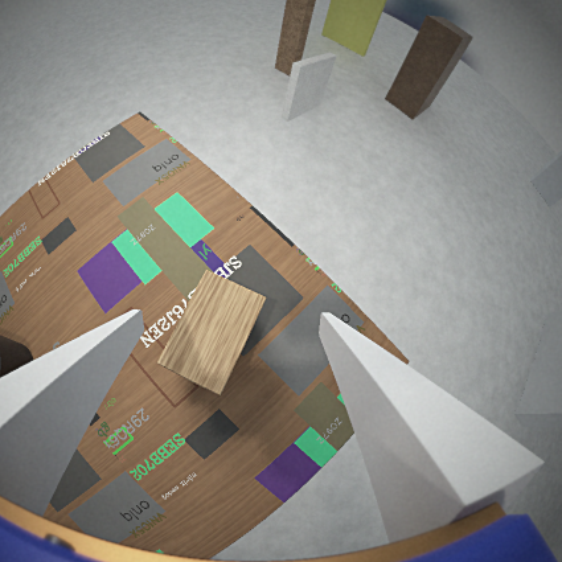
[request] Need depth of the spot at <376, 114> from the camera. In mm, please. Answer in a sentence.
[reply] From the viewpoint of this photo, the spot at <376, 114> is 1393 mm away.
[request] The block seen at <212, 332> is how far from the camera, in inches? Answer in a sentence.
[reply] The estimated depth of the block seen at <212, 332> from the camera is 7.7 in.
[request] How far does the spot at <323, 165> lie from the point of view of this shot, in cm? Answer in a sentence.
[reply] From the viewpoint of this photo, the spot at <323, 165> is 116.5 cm away.
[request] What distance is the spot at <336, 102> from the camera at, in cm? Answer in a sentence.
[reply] From where the picture was taken, the spot at <336, 102> is about 136.0 cm away.
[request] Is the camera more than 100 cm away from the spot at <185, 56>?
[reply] Yes.
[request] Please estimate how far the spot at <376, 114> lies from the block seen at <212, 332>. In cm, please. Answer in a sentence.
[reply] Between the spot at <376, 114> and the block seen at <212, 332>, the distance is 167.0 cm.
